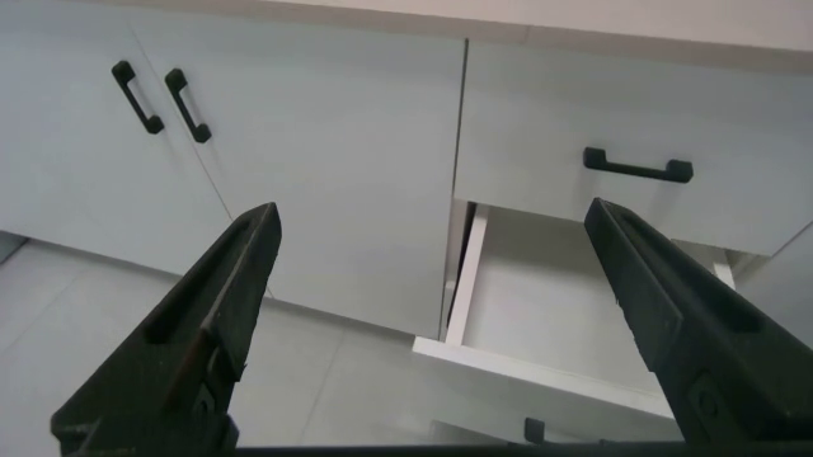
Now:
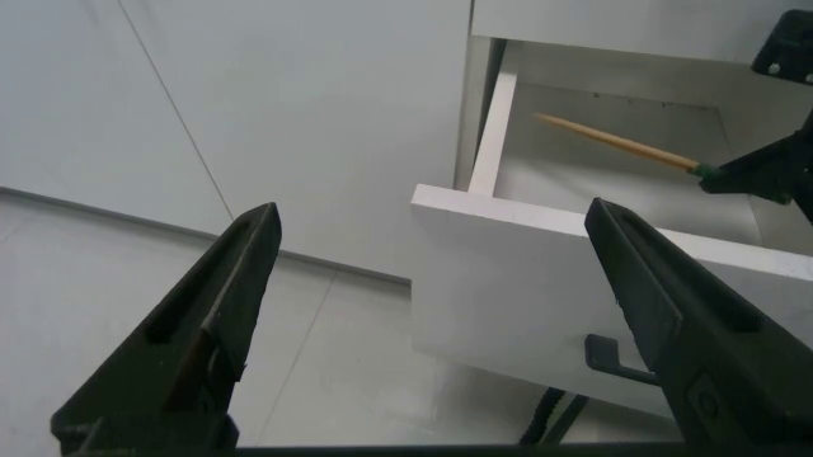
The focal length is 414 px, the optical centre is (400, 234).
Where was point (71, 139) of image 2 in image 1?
[134, 221]
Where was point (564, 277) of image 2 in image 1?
[506, 390]
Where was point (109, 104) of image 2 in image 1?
[172, 205]
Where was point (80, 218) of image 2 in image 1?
[127, 270]
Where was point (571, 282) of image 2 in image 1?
[510, 392]
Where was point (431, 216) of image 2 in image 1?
[424, 356]
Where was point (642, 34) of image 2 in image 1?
[568, 210]
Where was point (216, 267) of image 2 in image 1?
on the gripper
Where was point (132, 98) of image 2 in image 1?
[192, 203]
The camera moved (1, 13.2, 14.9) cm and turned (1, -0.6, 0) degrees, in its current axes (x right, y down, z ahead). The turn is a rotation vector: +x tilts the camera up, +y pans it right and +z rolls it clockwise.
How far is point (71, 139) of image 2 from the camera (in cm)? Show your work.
In image 1: (134, 221)
Lens distortion: small
With the camera's turn undone = (134, 221) rotated by (-1, 0.6, 0) degrees = (140, 228)
Parallax in y = 228 - 139 = 89 px
Pixels from centre = 228 - 234 = -6 px
Depth = (focal length * move down - pixels from centre * move ahead) / parallax = (414 * 13.2 - (-6) * 14.9) / 89 = (5464.8 - (-89.4)) / 89 = 5554.2 / 89 = 62.4 cm
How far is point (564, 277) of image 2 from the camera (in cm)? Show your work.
In image 1: (506, 390)
Lens distortion: small
With the camera's turn undone = (506, 390) rotated by (-1, 0.6, 0) degrees = (511, 399)
Parallax in y = 399 - 277 = 122 px
Pixels from centre = 399 - 234 = 165 px
Depth = (focal length * move down - pixels from centre * move ahead) / parallax = (414 * 13.2 - 165 * 14.9) / 122 = (5464.8 - 2458.5) / 122 = 3006.3 / 122 = 24.6 cm
